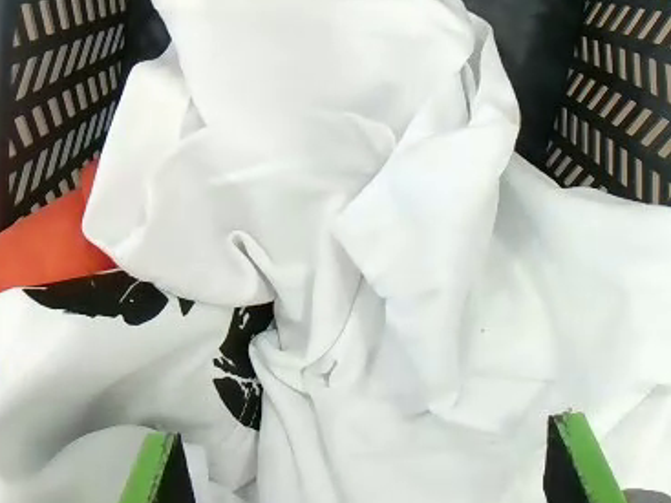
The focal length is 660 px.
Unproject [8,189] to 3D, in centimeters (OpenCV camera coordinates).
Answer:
(-10.3, -1.9, 19.1)

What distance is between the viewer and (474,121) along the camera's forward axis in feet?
0.535

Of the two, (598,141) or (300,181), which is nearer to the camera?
(300,181)

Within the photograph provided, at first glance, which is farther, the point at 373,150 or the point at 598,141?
the point at 598,141

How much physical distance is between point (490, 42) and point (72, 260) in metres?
0.130

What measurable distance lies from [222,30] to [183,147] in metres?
0.032

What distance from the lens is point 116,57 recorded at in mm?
266

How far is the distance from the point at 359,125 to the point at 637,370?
0.099 meters

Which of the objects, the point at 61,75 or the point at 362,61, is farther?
the point at 61,75

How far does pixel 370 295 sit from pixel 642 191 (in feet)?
0.360

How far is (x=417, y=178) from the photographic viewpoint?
16.7 cm

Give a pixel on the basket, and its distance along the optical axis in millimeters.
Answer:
(657,24), 210 millimeters

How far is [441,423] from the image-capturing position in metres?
0.163

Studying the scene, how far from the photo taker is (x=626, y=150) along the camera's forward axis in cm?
22.8

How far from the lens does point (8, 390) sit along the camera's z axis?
0.485 ft

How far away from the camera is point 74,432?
0.515ft

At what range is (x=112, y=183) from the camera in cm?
16.8

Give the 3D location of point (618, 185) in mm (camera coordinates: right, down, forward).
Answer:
(106, -24, 232)
